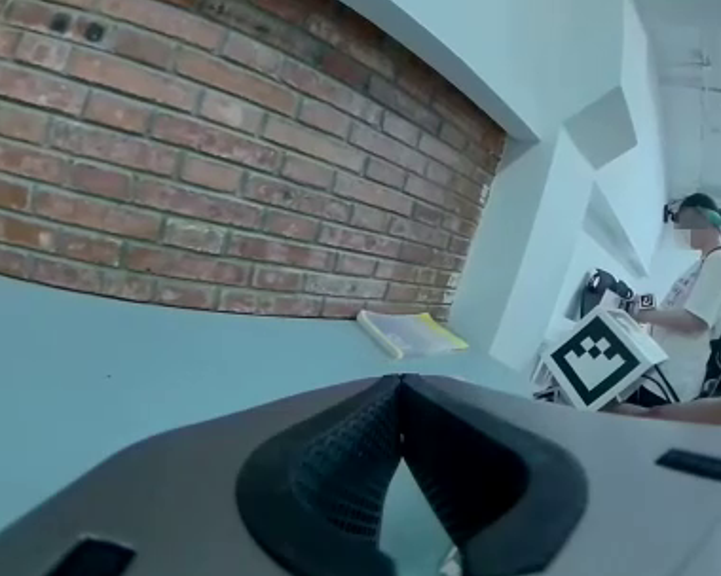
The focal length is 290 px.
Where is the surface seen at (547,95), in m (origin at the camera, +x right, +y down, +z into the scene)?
(0.564, -0.572, 0.633)

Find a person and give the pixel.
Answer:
[704, 292]

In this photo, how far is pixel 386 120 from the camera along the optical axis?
58.7cm

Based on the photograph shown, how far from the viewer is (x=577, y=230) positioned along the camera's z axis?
2.934 ft

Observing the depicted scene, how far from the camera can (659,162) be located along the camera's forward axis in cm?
181.6

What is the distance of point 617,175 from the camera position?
1.093 m

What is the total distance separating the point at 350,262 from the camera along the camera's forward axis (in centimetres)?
69.5

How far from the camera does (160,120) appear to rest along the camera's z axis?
389 millimetres

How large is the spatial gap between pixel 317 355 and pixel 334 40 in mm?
639

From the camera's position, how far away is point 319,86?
488mm

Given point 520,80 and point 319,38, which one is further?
point 520,80

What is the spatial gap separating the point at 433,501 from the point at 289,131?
58.2 cm

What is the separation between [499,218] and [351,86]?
0.602 meters

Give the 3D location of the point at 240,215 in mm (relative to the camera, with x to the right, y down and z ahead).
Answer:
(-235, -135, 527)

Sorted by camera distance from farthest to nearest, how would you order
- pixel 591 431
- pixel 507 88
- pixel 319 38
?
pixel 507 88, pixel 319 38, pixel 591 431

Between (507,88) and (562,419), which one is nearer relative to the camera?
(562,419)

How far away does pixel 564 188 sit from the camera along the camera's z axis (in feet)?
2.476

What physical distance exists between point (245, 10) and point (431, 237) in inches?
27.82
